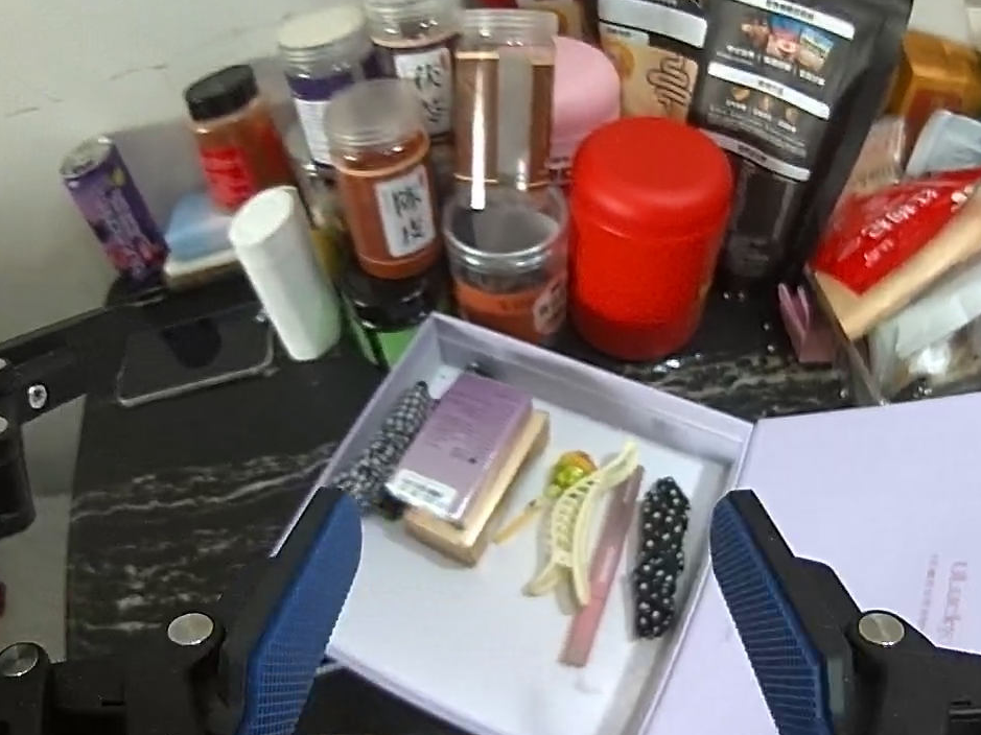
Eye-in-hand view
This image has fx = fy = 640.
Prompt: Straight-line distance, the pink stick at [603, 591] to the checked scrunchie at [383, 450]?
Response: About 0.152m

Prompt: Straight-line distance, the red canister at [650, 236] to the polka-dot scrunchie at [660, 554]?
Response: About 0.183m

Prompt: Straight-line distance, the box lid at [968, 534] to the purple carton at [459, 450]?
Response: About 0.268m

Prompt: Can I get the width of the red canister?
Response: About 0.094m

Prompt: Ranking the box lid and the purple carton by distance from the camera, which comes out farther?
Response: The purple carton

